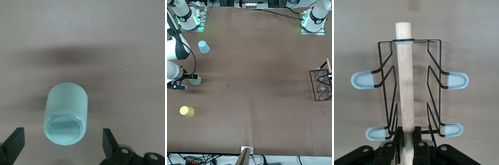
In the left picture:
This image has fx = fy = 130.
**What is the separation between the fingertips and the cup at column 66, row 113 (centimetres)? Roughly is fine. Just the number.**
2

